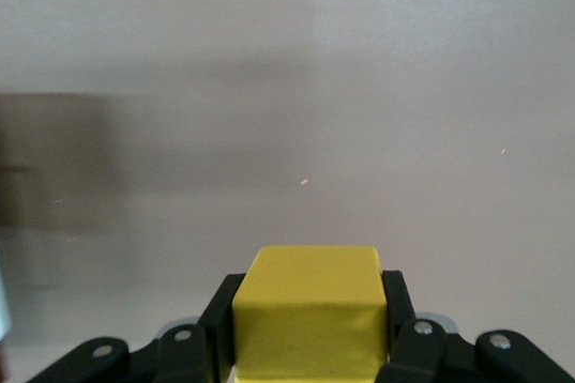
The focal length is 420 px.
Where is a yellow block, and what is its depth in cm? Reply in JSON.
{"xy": [308, 302], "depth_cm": 13.0}
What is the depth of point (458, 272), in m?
0.549
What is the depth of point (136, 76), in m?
0.486
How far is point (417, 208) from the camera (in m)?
0.526
